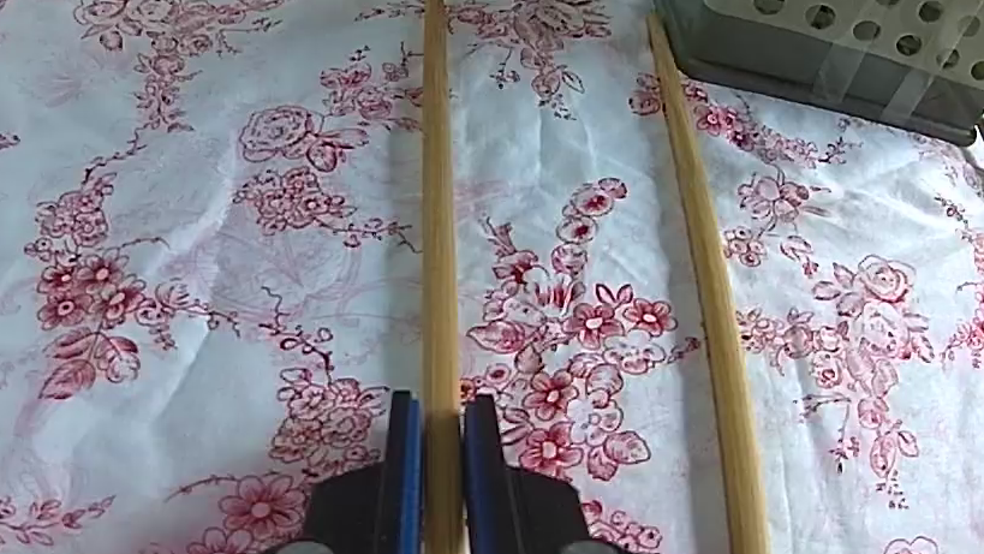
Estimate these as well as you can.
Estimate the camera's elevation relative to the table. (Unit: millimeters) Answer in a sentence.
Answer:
The camera is at 123 mm.
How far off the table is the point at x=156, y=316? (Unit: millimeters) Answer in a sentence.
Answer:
It's 0 mm up.
